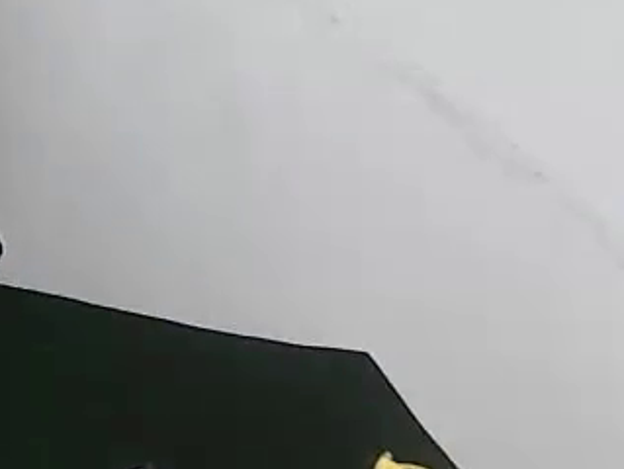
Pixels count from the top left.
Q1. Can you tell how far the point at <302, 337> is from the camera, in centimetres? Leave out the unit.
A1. 88.9

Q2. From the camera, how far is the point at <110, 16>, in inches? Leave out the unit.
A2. 44.1

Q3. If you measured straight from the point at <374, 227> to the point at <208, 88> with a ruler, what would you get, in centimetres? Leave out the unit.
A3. 27.9

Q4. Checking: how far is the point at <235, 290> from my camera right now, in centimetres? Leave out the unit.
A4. 94.8

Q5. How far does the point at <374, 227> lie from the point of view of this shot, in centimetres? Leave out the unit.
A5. 86.0

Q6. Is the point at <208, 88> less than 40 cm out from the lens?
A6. No

